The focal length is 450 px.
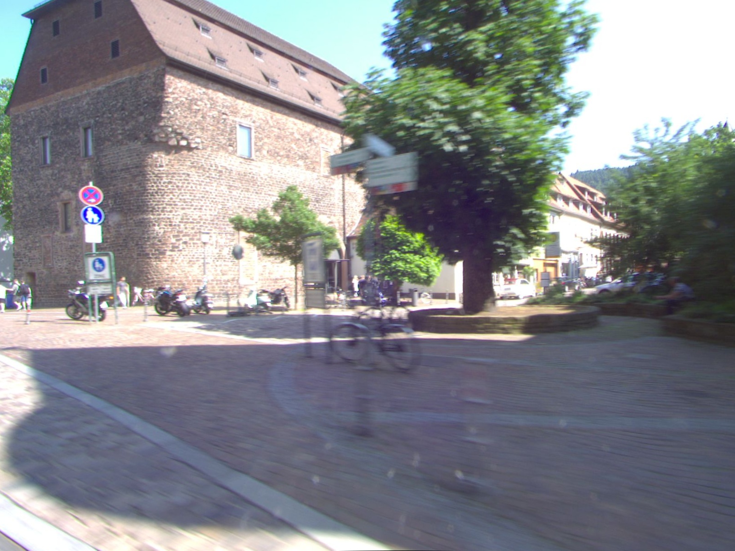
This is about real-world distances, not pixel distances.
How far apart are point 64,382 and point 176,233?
76.7ft

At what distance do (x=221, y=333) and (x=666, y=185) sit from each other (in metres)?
16.7

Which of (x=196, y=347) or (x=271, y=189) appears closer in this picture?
(x=196, y=347)

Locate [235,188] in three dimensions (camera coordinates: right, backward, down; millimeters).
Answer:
(-8832, -31062, -5595)

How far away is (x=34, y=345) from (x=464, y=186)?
10.4m

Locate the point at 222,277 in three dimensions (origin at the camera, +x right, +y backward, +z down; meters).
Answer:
(-9.39, -30.02, 0.10)

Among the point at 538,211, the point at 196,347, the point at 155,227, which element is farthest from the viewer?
the point at 155,227

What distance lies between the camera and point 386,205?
12.1 metres

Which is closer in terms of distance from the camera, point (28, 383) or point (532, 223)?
point (28, 383)

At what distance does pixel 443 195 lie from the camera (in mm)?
11353

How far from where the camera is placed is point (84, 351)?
9.42 meters

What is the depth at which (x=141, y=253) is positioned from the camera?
95.0 ft

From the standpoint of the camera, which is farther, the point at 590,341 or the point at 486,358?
the point at 590,341

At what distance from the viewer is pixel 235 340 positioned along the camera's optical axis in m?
10.9

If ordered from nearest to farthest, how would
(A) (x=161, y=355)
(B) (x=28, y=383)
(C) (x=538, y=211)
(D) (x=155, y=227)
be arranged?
(B) (x=28, y=383) → (A) (x=161, y=355) → (C) (x=538, y=211) → (D) (x=155, y=227)

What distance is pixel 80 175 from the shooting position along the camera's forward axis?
105 feet

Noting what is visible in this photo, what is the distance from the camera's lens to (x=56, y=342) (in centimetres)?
1051

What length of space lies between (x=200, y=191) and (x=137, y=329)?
59.3 ft

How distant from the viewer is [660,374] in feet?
19.6

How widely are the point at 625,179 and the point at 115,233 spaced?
96.9 feet

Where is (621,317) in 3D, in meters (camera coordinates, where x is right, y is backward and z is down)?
(8.39, -14.37, 1.31)

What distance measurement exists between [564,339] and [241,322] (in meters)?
10.6

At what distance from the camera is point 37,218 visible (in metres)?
34.7
